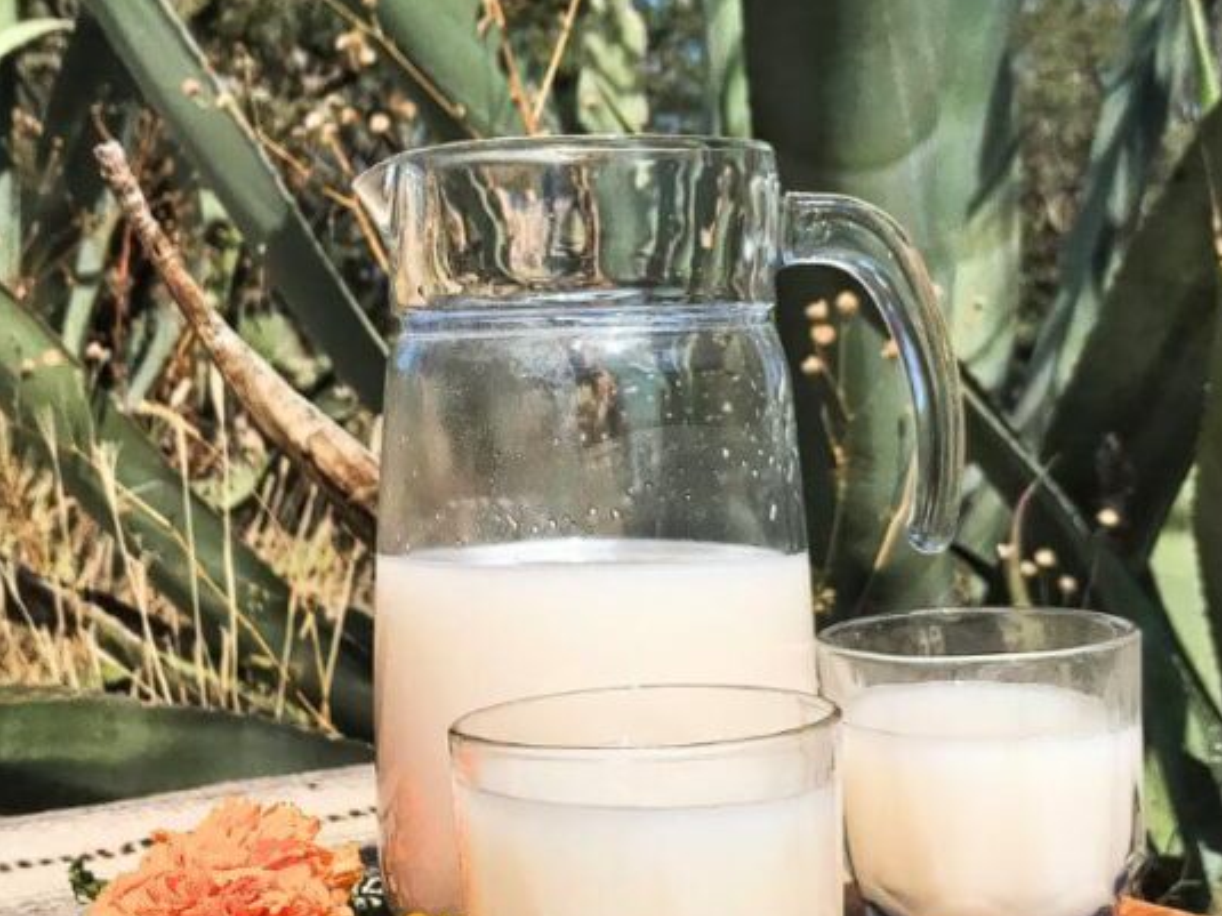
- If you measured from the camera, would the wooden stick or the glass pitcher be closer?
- the glass pitcher
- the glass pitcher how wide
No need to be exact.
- ~148mm
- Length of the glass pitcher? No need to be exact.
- ~213mm
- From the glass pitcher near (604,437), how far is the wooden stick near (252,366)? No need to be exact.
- ~289mm
